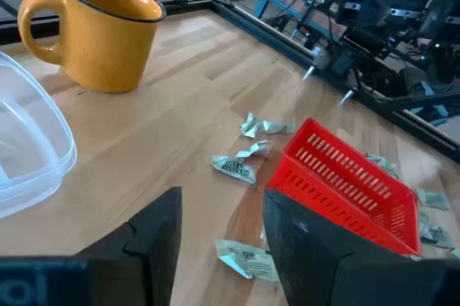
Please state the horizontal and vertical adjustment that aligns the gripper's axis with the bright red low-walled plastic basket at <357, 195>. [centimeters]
right: 18.9 centimeters; down: 11.2 centimeters
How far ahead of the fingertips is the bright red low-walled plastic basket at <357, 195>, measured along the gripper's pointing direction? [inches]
approx. 8.5 inches
